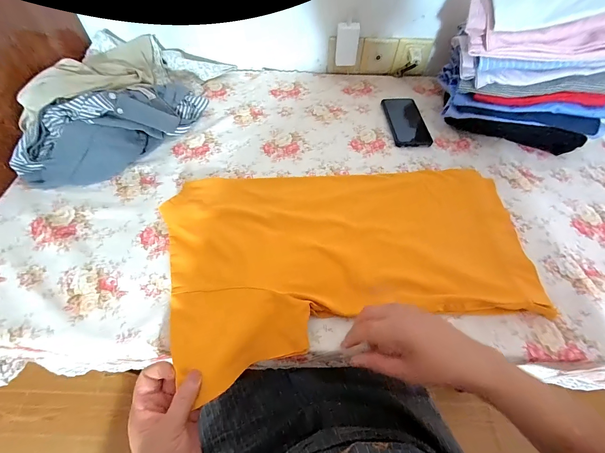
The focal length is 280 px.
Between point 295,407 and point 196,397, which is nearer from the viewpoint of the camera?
point 196,397

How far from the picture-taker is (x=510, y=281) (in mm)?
412

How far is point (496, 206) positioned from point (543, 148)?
0.22 m

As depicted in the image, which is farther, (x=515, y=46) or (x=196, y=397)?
(x=515, y=46)

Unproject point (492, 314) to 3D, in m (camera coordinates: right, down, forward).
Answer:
(0.268, 0.125, 0.394)

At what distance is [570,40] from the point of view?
1.464 ft

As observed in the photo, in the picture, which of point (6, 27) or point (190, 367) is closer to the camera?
point (190, 367)

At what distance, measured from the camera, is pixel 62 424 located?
0.92 meters

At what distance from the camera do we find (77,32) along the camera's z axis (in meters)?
0.68

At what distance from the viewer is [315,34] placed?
2.309ft

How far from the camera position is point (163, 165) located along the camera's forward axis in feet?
1.78

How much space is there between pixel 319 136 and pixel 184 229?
0.33 m

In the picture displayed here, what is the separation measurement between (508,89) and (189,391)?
2.289 ft

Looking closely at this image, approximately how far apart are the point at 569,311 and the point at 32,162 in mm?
904

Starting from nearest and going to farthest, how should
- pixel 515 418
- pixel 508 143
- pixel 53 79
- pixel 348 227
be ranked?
1. pixel 515 418
2. pixel 348 227
3. pixel 53 79
4. pixel 508 143

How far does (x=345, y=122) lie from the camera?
61.9 centimetres

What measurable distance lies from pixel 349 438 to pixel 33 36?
0.93 m

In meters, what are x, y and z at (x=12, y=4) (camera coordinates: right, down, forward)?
(-0.551, -0.422, 0.531)

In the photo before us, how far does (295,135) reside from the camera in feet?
1.94

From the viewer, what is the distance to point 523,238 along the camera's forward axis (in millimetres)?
460

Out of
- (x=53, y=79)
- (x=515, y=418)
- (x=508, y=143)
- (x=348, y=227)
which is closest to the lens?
(x=515, y=418)

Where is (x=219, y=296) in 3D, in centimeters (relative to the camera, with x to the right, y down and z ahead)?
(-11.3, 9.5, 38.0)

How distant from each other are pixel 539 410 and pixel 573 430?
34 millimetres
